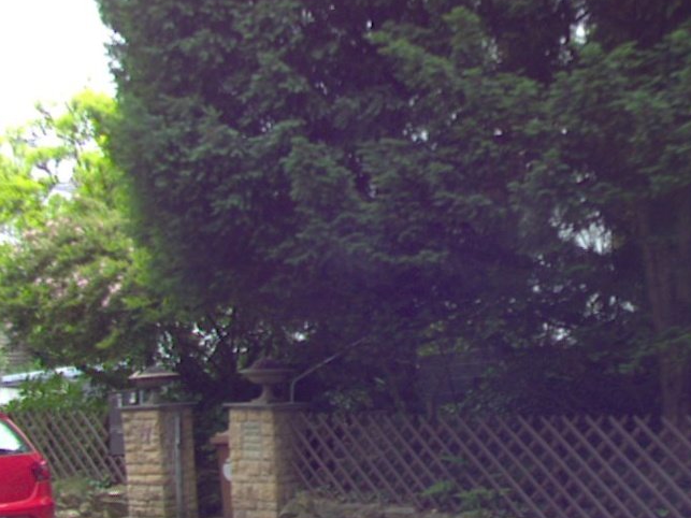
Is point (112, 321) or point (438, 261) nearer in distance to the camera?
point (438, 261)

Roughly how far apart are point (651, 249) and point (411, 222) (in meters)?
1.98

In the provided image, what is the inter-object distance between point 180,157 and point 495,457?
3220mm

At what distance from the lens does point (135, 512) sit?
10788 mm

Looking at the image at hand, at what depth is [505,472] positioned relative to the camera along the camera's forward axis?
27.1 ft

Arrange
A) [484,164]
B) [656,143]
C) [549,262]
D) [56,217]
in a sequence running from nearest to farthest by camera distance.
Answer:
[656,143] → [484,164] → [549,262] → [56,217]

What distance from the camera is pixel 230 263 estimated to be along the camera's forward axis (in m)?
8.89

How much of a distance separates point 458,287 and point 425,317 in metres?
0.38

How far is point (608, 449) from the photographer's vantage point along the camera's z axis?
8.67 meters

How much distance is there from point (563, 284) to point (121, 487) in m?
5.64

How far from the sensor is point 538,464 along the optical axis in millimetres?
8233

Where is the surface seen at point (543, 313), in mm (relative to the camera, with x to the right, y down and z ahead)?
(1501, 396, 8023)

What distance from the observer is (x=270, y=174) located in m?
7.99

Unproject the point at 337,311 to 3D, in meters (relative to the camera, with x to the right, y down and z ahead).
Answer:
(-0.05, 0.42, 8.76)

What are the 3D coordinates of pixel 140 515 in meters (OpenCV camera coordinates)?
(-2.05, 2.51, 10.80)

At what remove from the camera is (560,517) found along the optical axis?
754 centimetres

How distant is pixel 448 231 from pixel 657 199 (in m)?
1.58

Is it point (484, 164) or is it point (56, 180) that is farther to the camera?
point (56, 180)

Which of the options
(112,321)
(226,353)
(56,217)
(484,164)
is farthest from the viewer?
(226,353)

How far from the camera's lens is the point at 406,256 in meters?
7.40

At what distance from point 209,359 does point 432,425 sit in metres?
7.34

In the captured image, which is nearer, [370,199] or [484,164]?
[484,164]

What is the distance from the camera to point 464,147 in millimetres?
6962
